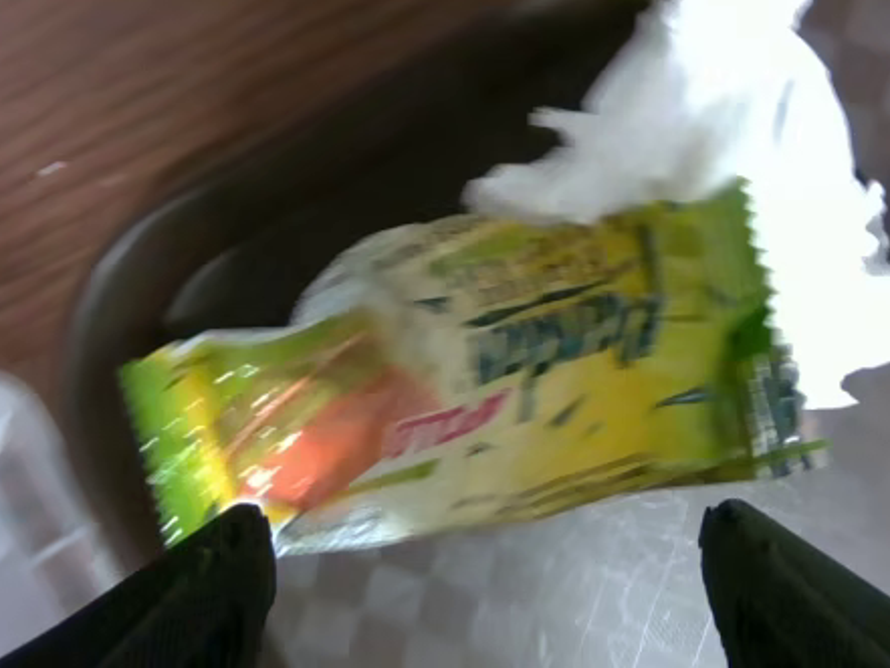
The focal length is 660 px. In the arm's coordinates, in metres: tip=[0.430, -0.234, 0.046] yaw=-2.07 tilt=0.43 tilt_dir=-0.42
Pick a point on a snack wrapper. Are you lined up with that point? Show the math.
Snack wrapper: at (547, 374)
Where the gripper would land: (477, 521)
Offset right in the picture ≈ 0.011 m
Offset up in the picture ≈ 0.024 m
Picture right, in the arm's axes = (cos(yaw), sin(yaw)) = (cos(-2.07), sin(-2.07)) = (-0.479, -0.878)
Picture up, in the arm's axes = (-sin(yaw), cos(yaw)) = (0.878, -0.479)
Move = offset right × picture right + offset up × picture up = 0.011 × (-0.479, -0.878) + 0.024 × (0.878, -0.479) = (0.016, -0.021) m
Goal = tip + move = (0.430, -0.234) + (0.016, -0.021) = (0.446, -0.255) m
Length of the move = √(0.016² + (-0.021)²) = 0.026 m
Lined up (within 0.02 m)? 0.026 ≥ 0.02, so no
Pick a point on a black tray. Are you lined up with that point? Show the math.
Black tray: at (210, 265)
Where the gripper would land: (477, 521)
Offset right in the picture ≈ -0.059 m
Offset up in the picture ≈ 0.041 m
Picture right, in the arm's axes = (cos(yaw), sin(yaw)) = (cos(-2.07), sin(-2.07)) = (-0.479, -0.878)
Picture up, in the arm's axes = (-sin(yaw), cos(yaw)) = (0.878, -0.479)
Move = offset right × picture right + offset up × picture up = -0.059 × (-0.479, -0.878) + 0.041 × (0.878, -0.479) = (0.064, 0.032) m
Goal = tip + move = (0.430, -0.234) + (0.064, 0.032) = (0.494, -0.202) m
Length of the move = √(0.064² + 0.032²) = 0.072 m
Lined up (within 0.02 m)? 0.072 ≥ 0.02, so no
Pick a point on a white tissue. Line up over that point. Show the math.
White tissue: at (713, 109)
Where the gripper would land: (477, 521)
Offset right in the picture ≈ 0.036 m
Offset up in the picture ≈ 0.064 m
Picture right, in the arm's axes = (cos(yaw), sin(yaw)) = (cos(-2.07), sin(-2.07)) = (-0.479, -0.878)
Picture up, in the arm's axes = (-sin(yaw), cos(yaw)) = (0.878, -0.479)
Move = offset right × picture right + offset up × picture up = 0.036 × (-0.479, -0.878) + 0.064 × (0.878, -0.479) = (0.039, -0.062) m
Goal = tip + move = (0.430, -0.234) + (0.039, -0.062) = (0.469, -0.296) m
Length of the move = √(0.039² + (-0.062)²) = 0.073 m
Lined up before moving (within 0.02 m)? 0.073 ≥ 0.02, so no
